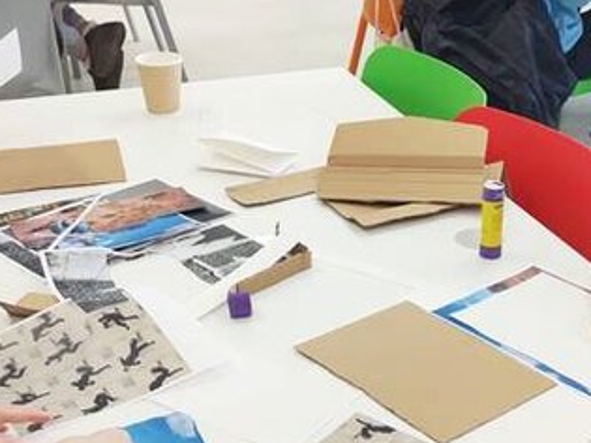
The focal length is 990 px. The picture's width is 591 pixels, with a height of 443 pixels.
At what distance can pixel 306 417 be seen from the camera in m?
1.08

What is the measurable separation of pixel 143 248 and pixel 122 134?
502 mm

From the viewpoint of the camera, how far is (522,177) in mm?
1684

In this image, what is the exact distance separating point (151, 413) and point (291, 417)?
6.1 inches

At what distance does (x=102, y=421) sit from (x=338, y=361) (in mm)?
272

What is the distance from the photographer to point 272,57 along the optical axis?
4.61 meters

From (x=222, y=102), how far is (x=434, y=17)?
2.80ft

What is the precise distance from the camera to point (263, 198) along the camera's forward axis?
161 cm

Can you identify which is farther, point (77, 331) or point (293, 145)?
point (293, 145)

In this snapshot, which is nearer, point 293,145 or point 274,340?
point 274,340

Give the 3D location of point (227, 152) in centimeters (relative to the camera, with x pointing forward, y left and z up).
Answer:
(177, 12, 12)

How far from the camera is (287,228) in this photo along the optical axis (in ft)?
4.99

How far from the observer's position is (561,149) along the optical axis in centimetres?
160

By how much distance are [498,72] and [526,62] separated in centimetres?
8

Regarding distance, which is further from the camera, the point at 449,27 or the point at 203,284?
the point at 449,27

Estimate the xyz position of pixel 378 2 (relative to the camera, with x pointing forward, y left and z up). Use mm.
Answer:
(3342, -281, 740)

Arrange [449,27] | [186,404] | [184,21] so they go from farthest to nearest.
[184,21] > [449,27] > [186,404]

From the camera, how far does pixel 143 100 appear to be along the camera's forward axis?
2068 millimetres

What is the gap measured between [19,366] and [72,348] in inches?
2.5

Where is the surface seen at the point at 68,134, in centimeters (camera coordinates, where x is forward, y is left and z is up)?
(192, 42, 16)

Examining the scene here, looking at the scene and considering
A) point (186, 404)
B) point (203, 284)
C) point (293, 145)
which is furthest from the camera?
point (293, 145)

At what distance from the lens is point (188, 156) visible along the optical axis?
180cm

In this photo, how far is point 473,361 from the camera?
1.15 metres
